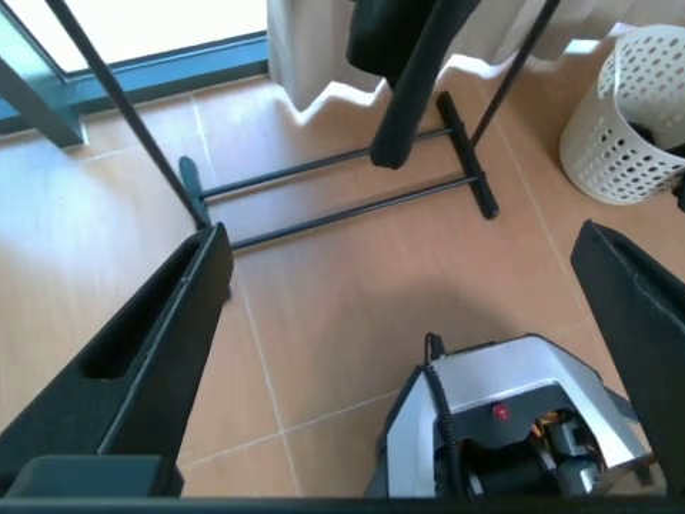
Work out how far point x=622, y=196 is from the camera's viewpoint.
1.21 m
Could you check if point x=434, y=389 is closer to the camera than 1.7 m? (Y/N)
Y
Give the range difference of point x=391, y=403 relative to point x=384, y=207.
-0.18 m
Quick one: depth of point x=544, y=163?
1.39 m
